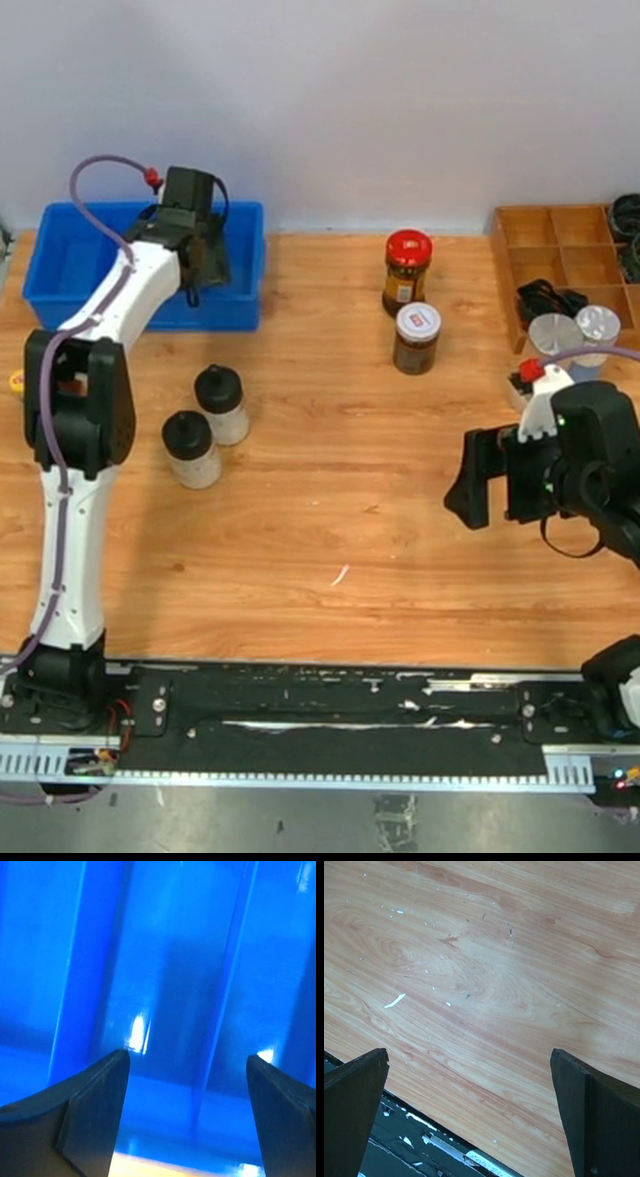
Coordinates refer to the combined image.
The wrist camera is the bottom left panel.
<question>Does the blue bin at 167,994 lie on the left-hand or right-hand side of the gripper? Answer in a sentence.</question>
<answer>Measured against the claw, the blue bin at 167,994 lies left.</answer>
<question>How much approach distance remains between the fingertips and the blue bin at 167,994? Answer in a sentence.</question>
<answer>To be level with the blue bin at 167,994, the gripper must still advance 6.4 centimetres.</answer>
